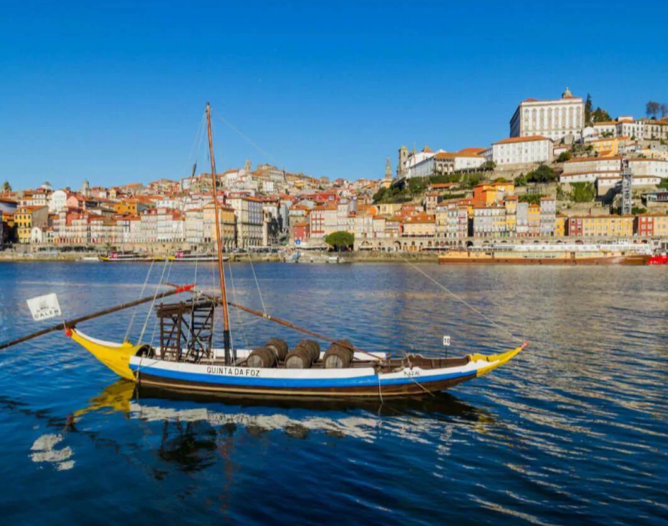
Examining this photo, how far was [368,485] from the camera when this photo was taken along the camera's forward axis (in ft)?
32.4

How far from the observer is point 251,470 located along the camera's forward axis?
34.9ft

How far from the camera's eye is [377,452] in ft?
37.3

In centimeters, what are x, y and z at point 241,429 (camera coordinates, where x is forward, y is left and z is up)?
(1288, 211, -381)

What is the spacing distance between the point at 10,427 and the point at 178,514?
21.3 ft

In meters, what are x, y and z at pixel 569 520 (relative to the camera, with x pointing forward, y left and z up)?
(8.61, -3.60, -3.94)

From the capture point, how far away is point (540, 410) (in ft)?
45.8

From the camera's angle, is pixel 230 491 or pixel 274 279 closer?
pixel 230 491

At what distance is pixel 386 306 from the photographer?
35.7 metres

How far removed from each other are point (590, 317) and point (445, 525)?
82.5ft

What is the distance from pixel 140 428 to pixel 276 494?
492 centimetres

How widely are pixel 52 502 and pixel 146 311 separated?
25816 millimetres

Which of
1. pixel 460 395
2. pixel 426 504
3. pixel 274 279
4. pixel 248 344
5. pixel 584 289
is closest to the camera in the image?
pixel 426 504

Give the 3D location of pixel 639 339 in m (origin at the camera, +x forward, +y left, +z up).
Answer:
(23.76, -12.92, -3.24)

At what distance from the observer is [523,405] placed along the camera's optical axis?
47.1ft

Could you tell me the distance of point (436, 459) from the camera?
11.0m

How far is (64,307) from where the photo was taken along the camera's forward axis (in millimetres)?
37299

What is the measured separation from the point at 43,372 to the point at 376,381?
11.3 metres

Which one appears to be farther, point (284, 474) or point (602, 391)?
point (602, 391)

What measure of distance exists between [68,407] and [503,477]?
35.9 ft

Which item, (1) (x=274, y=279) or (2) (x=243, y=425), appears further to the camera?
(1) (x=274, y=279)

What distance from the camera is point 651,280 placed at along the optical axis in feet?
189

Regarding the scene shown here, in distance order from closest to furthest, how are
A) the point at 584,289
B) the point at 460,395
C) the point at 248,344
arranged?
1. the point at 460,395
2. the point at 248,344
3. the point at 584,289
